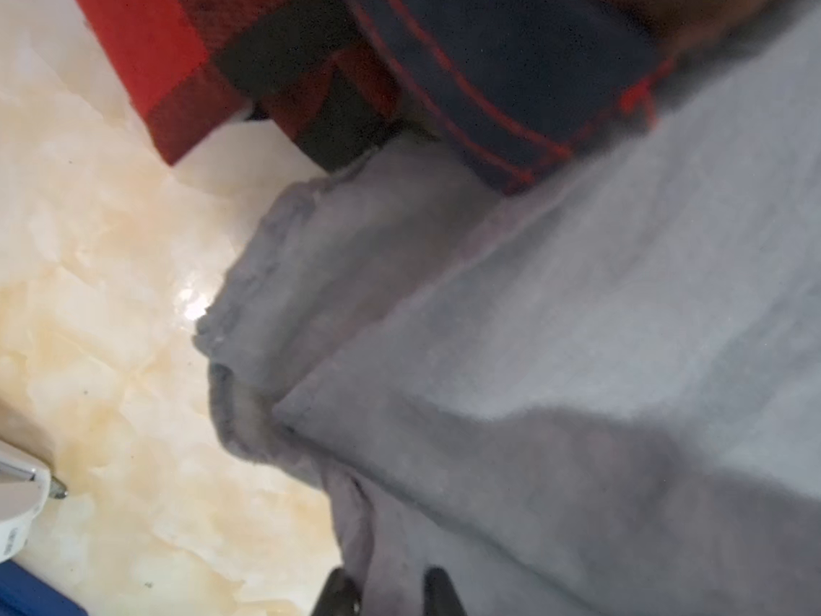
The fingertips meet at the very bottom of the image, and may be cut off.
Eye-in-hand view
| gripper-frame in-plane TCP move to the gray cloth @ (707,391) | 8.9 centimetres to the right; 1.3 centimetres up |
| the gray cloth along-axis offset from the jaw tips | 4.6 centimetres |
